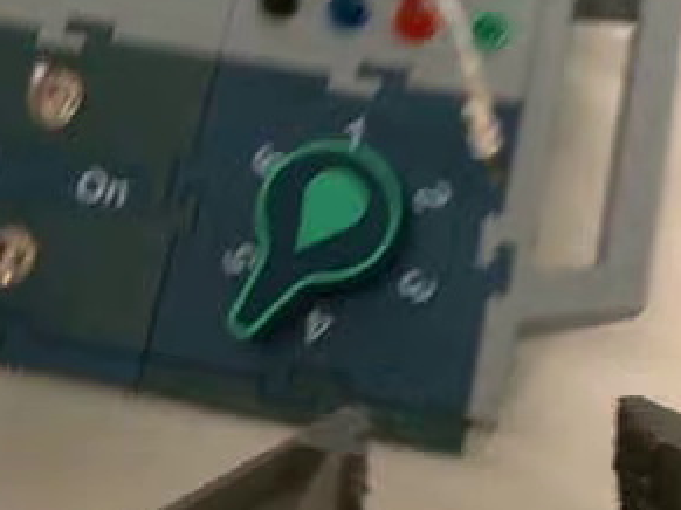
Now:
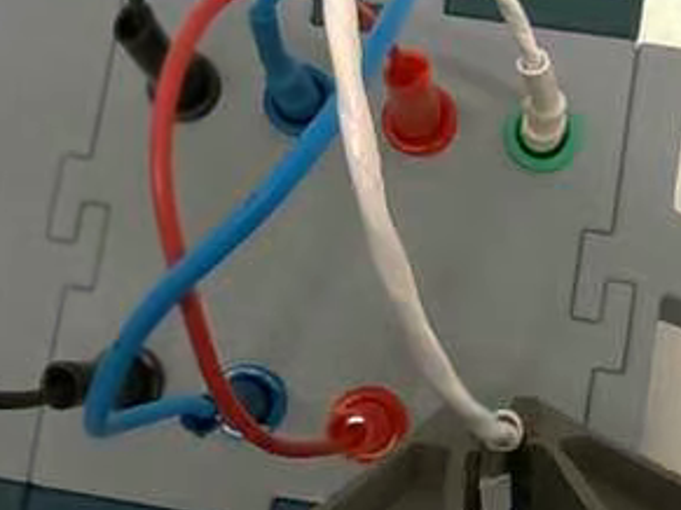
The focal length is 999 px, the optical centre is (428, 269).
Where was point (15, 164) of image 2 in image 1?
out of view
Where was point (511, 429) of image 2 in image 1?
on the gripper
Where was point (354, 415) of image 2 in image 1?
[409, 2]
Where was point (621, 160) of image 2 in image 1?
out of view
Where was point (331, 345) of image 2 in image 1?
out of view
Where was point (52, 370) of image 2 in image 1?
out of view
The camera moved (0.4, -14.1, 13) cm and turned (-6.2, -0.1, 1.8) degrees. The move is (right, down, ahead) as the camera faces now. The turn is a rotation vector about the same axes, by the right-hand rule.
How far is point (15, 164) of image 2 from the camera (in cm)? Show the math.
In image 1: out of view, so can't triangulate
Depth: about 19.0 cm
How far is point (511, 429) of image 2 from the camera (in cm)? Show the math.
In image 1: it moves with the camera, so can't triangulate
Depth: about 12.4 cm
